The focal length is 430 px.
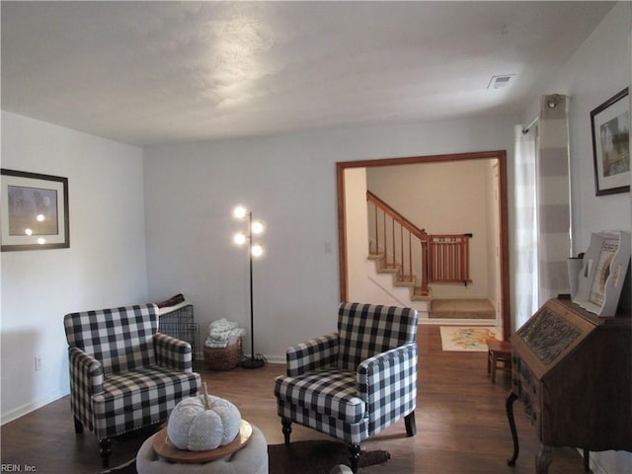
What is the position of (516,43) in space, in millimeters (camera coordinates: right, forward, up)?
(1111, 2367, 1067)

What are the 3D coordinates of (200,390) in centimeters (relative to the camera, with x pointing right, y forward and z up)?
(-93, 345, -124)

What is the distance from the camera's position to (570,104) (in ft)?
8.56

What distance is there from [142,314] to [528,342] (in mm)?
2673

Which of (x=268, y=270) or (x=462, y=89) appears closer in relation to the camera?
(x=462, y=89)

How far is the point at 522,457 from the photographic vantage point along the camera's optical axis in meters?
2.55

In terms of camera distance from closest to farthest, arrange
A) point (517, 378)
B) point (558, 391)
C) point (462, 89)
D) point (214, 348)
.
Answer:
point (558, 391) → point (517, 378) → point (462, 89) → point (214, 348)

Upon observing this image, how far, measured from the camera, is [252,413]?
3277 mm

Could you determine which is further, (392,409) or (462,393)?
(462,393)

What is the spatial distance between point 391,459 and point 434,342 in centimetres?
270

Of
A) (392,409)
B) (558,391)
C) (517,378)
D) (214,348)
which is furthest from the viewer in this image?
(214,348)

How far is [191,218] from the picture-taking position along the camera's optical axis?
4.77 m

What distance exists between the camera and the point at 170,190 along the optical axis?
15.8 ft

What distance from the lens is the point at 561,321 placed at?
6.57 ft

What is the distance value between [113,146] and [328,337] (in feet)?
10.1

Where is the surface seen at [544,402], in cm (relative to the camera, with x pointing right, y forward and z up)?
(94, 176, -68)

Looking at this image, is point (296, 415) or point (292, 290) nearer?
point (296, 415)

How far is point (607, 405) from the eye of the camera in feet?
5.71

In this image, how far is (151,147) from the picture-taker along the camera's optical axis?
4836 millimetres

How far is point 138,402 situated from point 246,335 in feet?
6.58

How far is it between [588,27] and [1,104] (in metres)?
3.82

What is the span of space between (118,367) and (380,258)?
3.94m

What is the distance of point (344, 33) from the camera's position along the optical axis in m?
2.16
